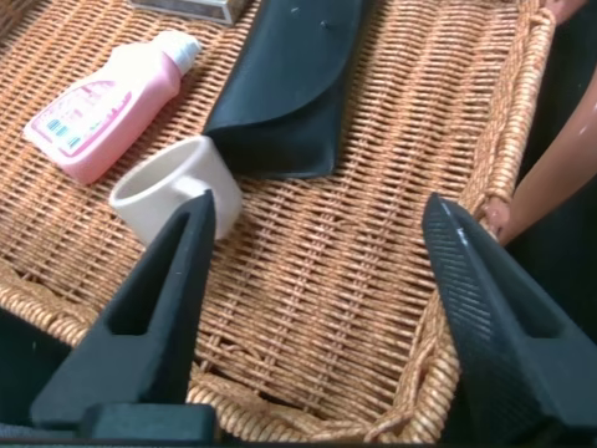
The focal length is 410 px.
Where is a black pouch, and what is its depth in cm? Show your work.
Pixel: (291, 75)
Edges: (232, 73), (343, 95)
Size in the image = √((343 - 232)² + (95 - 73)²) = 113 px
Physical size ≈ 6.1 cm
Distance from the camera = focal length × physical size / size in the image = 410 × 6.1 / 113 = 22.1 cm
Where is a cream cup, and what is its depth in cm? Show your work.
Pixel: (173, 187)
Edges: (131, 229), (229, 172)
Size in the image = √((229 - 131)² + (229 - 172)²) = 113 px
Physical size ≈ 5.5 cm
Distance from the camera = focal length × physical size / size in the image = 410 × 5.5 / 113 = 20.0 cm
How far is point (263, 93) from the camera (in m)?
0.210
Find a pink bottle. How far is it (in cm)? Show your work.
Pixel: (106, 106)
Edges: (53, 161), (181, 32)
Size in the image = √((181 - 53)² + (161 - 32)²) = 182 px
Physical size ≈ 11.4 cm
Distance from the camera = focal length × physical size / size in the image = 410 × 11.4 / 182 = 25.7 cm
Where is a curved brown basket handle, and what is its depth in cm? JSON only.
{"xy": [590, 112], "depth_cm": 10.1}
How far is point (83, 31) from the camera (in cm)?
32.0
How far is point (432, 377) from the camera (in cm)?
12.2
